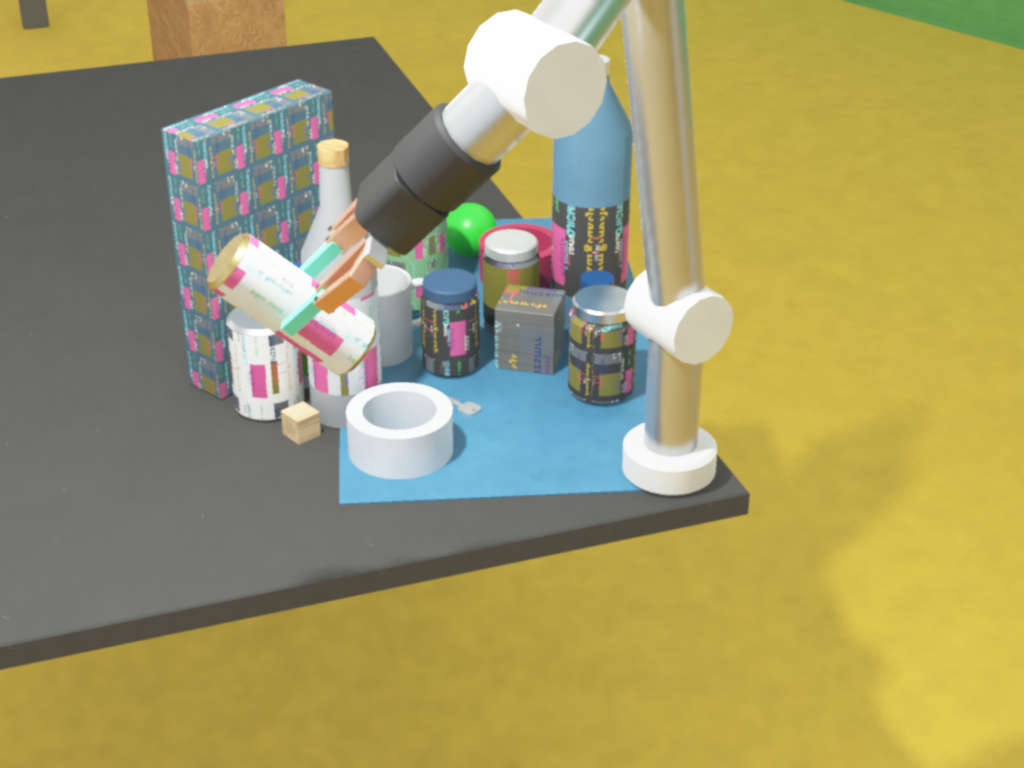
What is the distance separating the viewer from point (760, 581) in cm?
268.9

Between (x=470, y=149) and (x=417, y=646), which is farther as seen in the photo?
(x=417, y=646)

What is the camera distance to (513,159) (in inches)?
163.34

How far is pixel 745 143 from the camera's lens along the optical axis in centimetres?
424.1

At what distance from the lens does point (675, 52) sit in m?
1.403

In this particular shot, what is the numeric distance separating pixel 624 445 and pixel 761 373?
5.388 feet

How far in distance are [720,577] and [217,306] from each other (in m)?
1.220

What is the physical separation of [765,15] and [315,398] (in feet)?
12.082

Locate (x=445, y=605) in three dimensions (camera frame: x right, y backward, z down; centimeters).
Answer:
(-10.5, -263.3, 34.9)

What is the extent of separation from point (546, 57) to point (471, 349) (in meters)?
0.704

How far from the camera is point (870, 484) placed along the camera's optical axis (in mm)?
2927

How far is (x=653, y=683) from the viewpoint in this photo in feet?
8.126

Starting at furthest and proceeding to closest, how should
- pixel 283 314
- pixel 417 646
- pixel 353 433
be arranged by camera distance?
pixel 417 646, pixel 353 433, pixel 283 314

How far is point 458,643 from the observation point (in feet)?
8.380

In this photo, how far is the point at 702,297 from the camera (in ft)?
5.044

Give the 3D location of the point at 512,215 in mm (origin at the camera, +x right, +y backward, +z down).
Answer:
(1, -2194, -221)

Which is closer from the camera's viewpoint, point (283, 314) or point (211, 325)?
point (283, 314)
